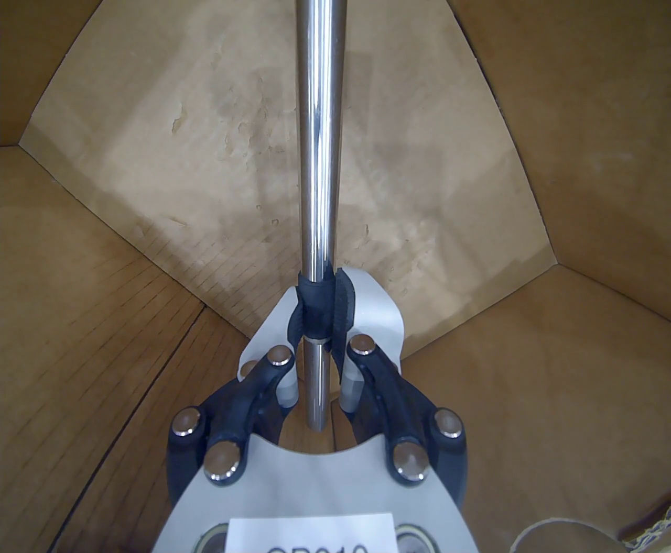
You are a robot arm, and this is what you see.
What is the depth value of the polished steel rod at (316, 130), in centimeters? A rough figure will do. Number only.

8

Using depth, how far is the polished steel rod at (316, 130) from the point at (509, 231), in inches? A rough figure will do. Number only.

6

